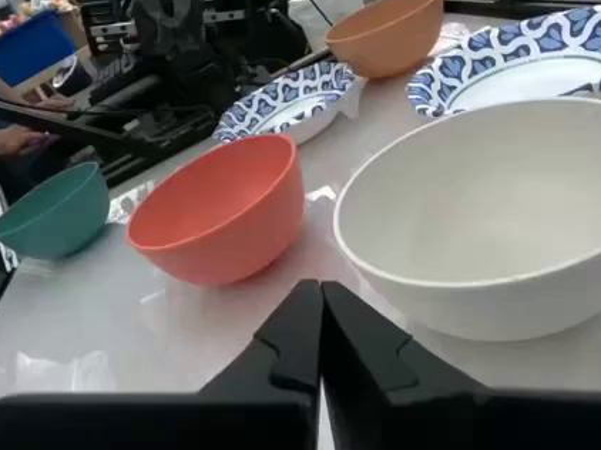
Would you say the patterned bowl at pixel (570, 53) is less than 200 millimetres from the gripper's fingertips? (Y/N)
N.
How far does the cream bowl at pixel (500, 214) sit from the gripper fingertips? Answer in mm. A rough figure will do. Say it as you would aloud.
Two hundred millimetres.
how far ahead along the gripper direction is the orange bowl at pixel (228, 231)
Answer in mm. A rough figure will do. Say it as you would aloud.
One hundred eighty-three millimetres.
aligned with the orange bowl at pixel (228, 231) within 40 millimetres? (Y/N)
N.
